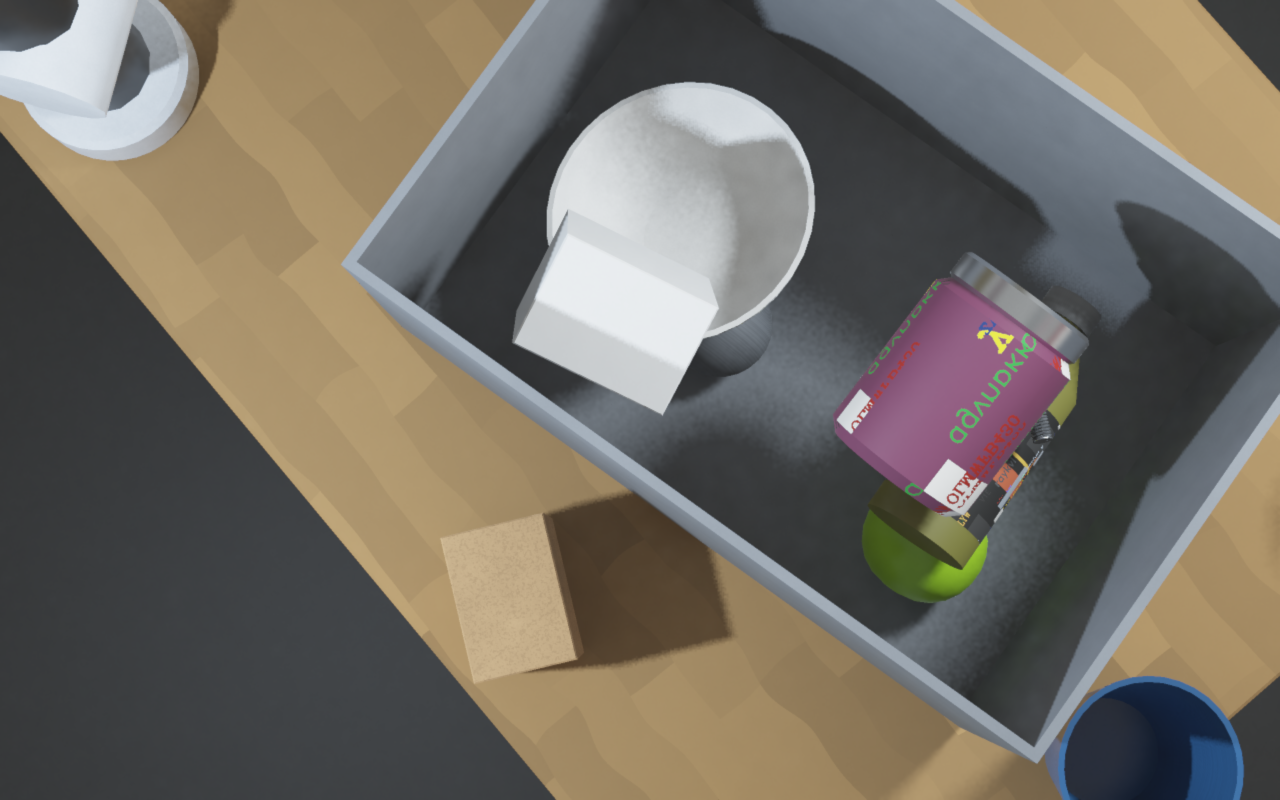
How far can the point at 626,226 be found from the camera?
1.08m

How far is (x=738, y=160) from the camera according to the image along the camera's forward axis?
3.510ft

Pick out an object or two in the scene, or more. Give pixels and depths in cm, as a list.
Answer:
- box [615, 312]: 93.7 cm
- bowl [697, 189]: 107.8 cm

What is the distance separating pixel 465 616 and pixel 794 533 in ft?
0.66

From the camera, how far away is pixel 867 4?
0.98 meters

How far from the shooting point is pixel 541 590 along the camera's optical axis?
1009 millimetres

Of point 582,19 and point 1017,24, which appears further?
point 1017,24

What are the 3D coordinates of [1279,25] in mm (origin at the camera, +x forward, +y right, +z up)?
(1919, 612, 359)

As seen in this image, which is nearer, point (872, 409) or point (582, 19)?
point (872, 409)

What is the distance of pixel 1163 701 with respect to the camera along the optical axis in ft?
3.42

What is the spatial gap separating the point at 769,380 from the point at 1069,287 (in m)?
0.17

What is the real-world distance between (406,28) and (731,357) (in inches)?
10.62

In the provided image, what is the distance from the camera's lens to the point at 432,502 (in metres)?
1.11

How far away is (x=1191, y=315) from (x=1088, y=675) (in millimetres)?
287

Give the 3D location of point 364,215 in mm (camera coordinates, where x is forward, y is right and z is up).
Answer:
(1126, -155, 104)

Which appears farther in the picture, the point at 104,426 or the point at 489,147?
the point at 104,426

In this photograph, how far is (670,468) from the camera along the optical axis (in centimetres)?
110.9

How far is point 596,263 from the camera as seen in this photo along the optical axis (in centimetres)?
93.1
